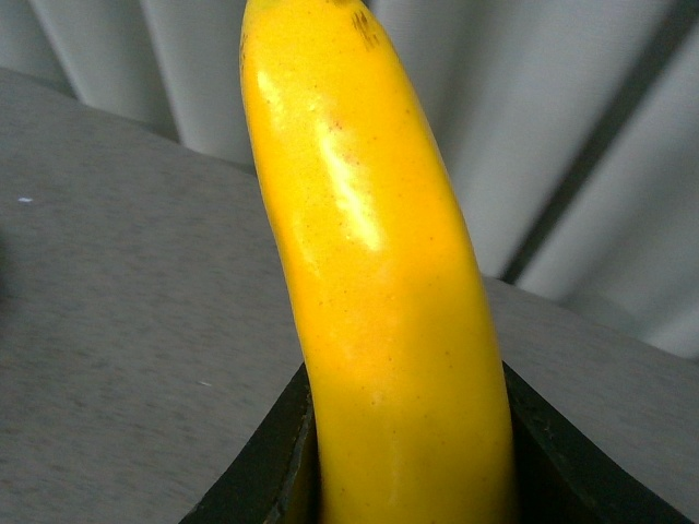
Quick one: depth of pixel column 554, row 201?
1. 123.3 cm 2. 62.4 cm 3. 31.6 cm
3
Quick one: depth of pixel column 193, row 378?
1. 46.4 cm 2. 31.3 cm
2
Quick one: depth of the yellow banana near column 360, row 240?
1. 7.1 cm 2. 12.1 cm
1
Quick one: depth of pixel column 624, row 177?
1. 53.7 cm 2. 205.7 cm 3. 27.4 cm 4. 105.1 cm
3
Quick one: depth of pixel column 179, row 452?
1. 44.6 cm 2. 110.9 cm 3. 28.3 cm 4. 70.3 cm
3
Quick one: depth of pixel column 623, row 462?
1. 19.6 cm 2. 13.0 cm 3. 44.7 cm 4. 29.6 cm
4
